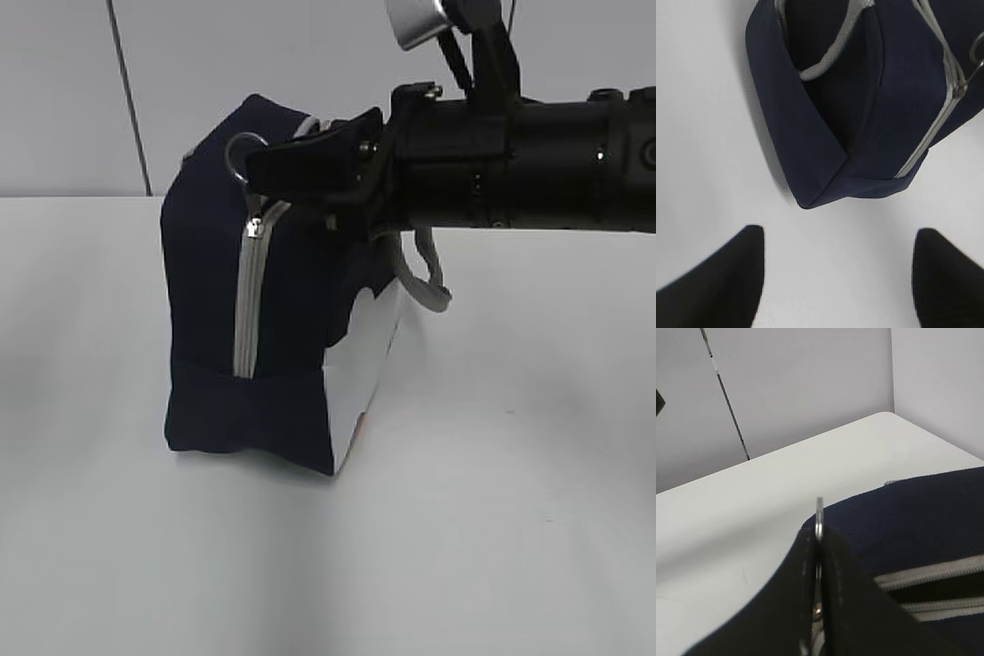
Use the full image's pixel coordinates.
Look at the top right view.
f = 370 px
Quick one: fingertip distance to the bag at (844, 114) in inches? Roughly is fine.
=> 7
